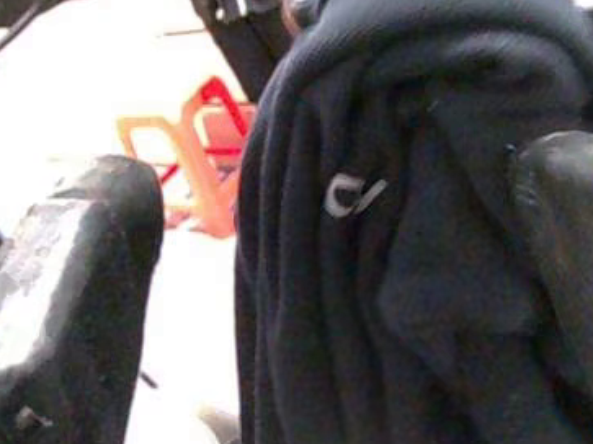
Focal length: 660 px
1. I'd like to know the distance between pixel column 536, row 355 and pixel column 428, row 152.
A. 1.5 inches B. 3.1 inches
A
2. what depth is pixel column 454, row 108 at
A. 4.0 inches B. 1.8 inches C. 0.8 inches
A
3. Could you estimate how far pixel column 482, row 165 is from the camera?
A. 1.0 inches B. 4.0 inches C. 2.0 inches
B
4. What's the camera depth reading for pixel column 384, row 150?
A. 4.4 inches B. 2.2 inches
A
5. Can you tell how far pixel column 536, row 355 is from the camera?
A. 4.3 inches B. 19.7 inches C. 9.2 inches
A
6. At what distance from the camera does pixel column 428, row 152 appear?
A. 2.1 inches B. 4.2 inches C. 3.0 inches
B
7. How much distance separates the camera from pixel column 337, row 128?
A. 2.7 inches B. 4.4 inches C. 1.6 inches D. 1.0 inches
B
